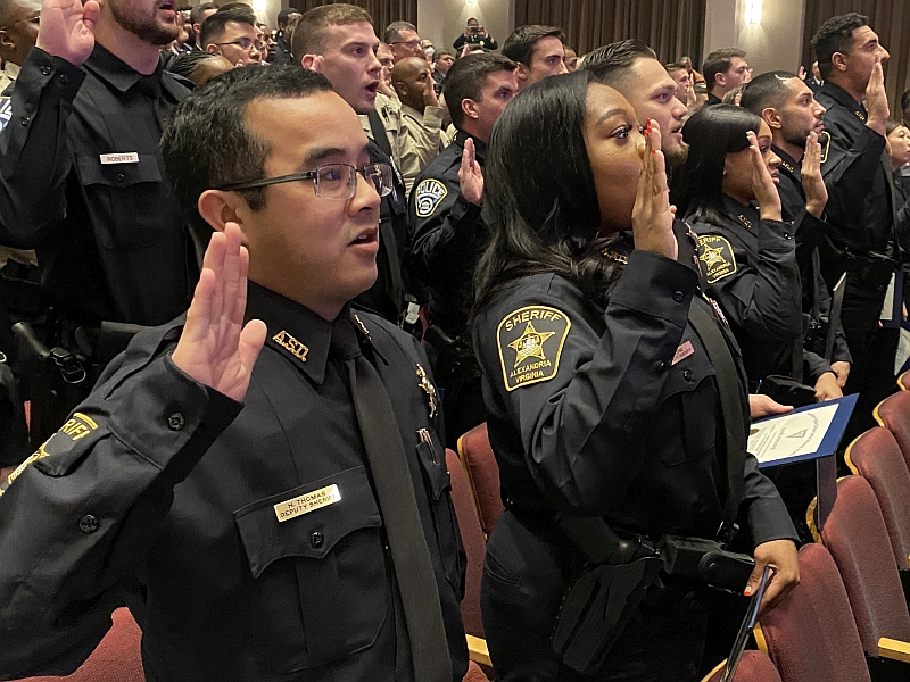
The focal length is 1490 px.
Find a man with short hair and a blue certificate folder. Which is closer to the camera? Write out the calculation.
Man with short hair: pixel (860, 200), depth ≈ 373.1 cm
Blue certificate folder: pixel (828, 435), depth ≈ 203.1 cm
Compare the depths: 203.1 < 373.1
Answer: blue certificate folder
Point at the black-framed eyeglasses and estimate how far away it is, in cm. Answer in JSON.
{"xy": [329, 180], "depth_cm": 158.8}
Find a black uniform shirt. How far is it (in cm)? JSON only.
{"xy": [614, 405], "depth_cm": 166.2}
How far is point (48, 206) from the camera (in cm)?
225.4
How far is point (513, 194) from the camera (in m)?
1.893
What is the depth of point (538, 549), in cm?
187.9
